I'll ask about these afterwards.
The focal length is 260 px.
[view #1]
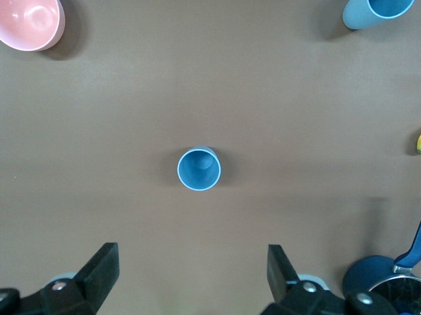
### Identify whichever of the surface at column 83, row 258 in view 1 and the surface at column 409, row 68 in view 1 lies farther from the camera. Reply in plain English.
The surface at column 83, row 258 in view 1 is farther.

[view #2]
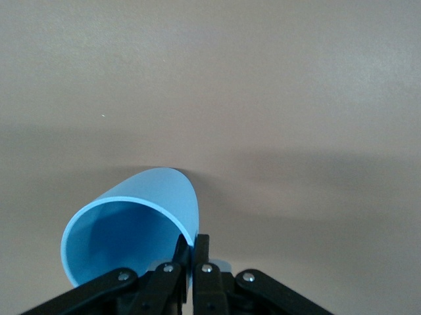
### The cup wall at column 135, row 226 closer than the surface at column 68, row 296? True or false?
false

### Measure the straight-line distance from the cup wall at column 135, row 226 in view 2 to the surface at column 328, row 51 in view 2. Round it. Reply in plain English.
It's about 0.23 m.

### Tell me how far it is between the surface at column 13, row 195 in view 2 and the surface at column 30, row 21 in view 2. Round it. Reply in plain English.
Approximately 0.16 m.

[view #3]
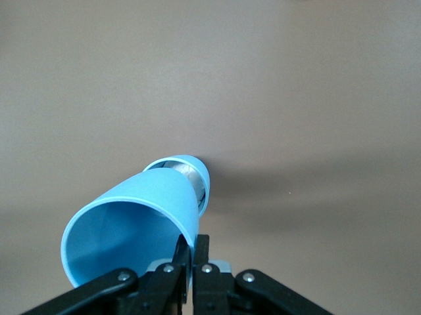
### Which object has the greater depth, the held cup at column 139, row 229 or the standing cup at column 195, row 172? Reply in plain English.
The standing cup is the more distant one.

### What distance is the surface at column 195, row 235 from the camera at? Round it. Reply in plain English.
Roughly 0.16 m from the viewpoint.

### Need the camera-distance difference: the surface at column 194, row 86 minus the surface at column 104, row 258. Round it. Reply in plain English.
by 0.18 m

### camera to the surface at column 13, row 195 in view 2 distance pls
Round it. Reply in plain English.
Somewhere near 0.25 m.

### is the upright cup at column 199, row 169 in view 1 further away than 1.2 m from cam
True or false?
false

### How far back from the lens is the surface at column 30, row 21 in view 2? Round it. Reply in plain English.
Close to 0.21 m.

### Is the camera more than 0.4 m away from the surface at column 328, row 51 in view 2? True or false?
false

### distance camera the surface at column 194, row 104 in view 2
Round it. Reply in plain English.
Close to 0.23 m.

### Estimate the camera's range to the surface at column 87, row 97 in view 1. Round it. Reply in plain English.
0.54 m from the camera.

